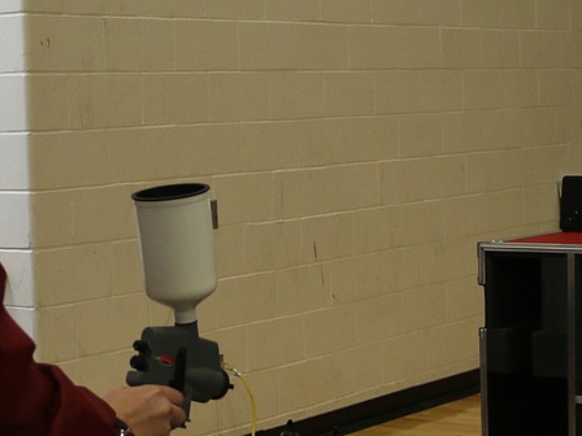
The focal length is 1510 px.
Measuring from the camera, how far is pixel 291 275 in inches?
216

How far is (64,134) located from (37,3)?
401 millimetres

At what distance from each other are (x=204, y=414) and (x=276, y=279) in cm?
58

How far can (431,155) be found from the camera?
246 inches

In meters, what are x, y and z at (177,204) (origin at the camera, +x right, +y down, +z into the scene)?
(-0.15, -0.02, 1.95)

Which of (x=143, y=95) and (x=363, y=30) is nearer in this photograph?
(x=143, y=95)

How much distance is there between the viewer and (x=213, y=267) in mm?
2017

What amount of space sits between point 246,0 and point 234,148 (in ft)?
1.69

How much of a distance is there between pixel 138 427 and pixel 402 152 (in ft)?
15.0

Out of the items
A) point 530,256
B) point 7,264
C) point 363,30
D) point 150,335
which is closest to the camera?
point 150,335

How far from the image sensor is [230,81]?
5.17 metres

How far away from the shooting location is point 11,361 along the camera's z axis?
4.27 ft

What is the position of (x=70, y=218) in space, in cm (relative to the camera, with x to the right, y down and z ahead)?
(-67, 0, 458)

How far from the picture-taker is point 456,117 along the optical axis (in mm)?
6393

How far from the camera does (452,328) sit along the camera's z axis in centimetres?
643

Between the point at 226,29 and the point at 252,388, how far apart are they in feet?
4.13

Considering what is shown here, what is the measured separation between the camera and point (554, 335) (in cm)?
281

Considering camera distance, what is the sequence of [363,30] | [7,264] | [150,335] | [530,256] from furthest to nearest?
[363,30] → [7,264] → [530,256] → [150,335]

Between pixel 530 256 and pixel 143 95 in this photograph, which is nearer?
pixel 530 256

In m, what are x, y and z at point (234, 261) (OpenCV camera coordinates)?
(-0.20, 0.15, 5.21)

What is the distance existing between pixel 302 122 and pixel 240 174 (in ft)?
1.31

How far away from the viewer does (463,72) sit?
6.43 m

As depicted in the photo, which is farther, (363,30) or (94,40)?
(363,30)
